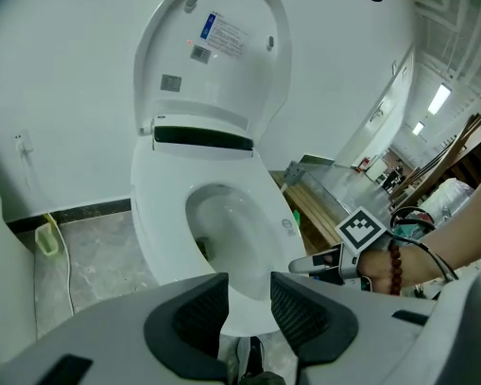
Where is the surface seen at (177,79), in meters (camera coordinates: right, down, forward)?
(-0.164, -0.298, 0.312)

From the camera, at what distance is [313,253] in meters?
0.792

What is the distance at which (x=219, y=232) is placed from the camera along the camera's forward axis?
0.518 meters

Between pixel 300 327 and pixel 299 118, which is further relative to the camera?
pixel 299 118

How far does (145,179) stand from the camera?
27.6 cm

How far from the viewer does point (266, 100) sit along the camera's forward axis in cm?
44.4

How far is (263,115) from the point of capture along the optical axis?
46.7cm

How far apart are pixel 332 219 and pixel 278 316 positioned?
1.075m

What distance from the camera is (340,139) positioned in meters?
1.330

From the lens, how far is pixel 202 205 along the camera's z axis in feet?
1.563

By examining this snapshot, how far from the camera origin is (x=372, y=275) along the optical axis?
147 millimetres

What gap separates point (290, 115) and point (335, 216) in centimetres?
80.1

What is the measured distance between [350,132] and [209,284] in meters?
1.934

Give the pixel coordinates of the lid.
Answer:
(223,49)

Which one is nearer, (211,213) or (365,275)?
(365,275)

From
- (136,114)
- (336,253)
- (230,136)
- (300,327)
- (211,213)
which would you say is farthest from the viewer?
(211,213)

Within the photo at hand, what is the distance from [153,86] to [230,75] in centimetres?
21.6

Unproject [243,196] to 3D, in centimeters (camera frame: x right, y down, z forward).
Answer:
(0.8, 1.1, 41.8)
